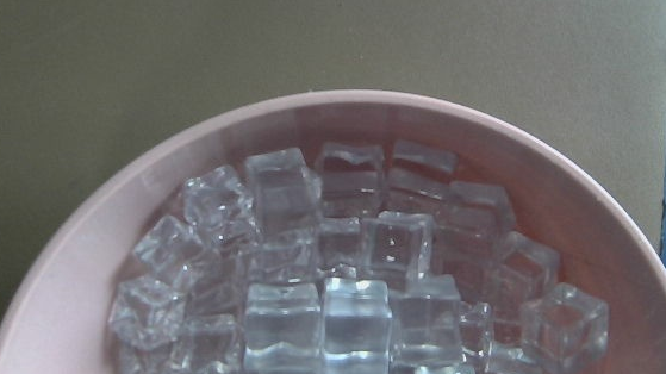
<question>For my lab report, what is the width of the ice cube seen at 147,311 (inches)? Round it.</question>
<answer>1 inch</answer>
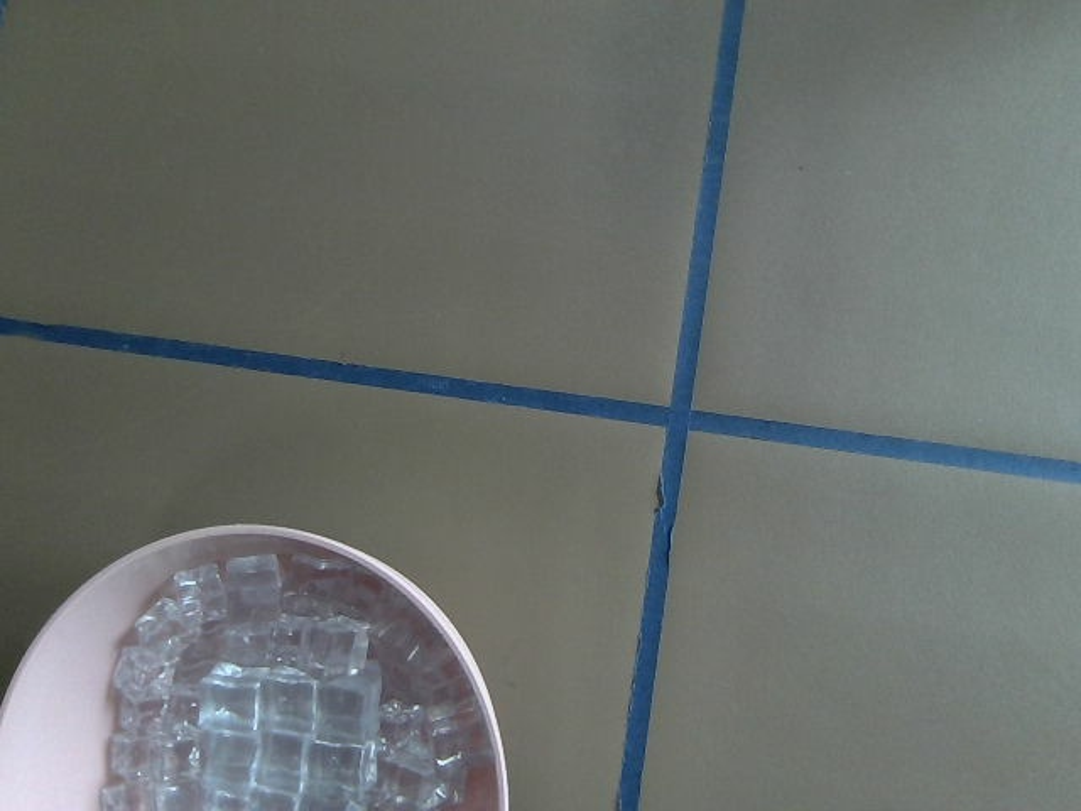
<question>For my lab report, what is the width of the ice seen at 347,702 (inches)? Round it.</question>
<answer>1 inch</answer>
